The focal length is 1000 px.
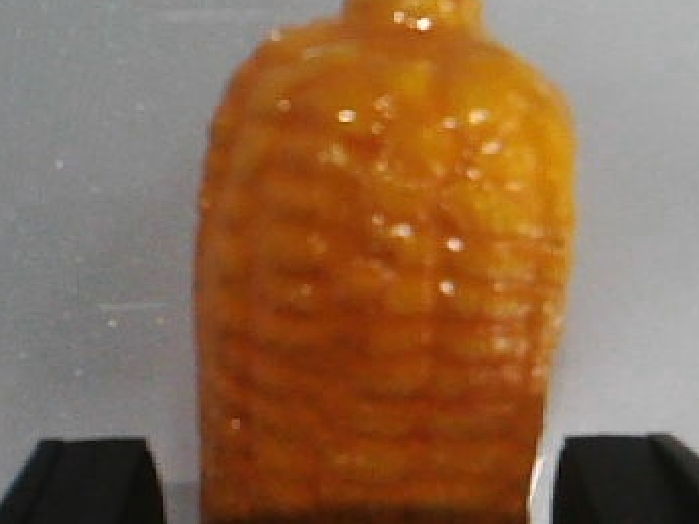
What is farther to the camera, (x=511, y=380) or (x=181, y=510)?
(x=181, y=510)

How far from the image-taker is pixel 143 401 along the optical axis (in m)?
0.14

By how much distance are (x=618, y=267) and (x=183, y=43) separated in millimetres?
70

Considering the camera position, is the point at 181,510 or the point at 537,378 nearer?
the point at 537,378

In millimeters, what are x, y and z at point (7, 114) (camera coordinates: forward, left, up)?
(137, 47, 20)

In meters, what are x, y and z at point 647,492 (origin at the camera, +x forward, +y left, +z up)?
(0.102, -0.030, -0.023)

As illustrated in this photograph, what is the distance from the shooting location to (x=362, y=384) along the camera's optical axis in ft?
0.33

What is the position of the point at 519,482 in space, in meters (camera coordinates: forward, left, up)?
(0.106, -0.018, -0.023)

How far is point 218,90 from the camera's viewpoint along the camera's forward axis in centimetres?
13.8

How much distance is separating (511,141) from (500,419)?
28 mm

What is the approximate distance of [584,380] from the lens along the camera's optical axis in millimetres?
149

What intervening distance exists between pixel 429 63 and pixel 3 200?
2.73 inches

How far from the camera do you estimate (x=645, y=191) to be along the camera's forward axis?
14.5 centimetres

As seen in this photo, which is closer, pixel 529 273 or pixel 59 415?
pixel 529 273

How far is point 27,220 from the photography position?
139 millimetres

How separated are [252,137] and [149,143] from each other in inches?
1.63

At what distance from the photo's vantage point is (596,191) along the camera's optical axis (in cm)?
14.4

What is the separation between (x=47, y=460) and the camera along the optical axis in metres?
0.11

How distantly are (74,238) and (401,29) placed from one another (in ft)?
0.20

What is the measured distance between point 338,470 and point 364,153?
1.26 inches

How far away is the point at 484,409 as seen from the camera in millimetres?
101
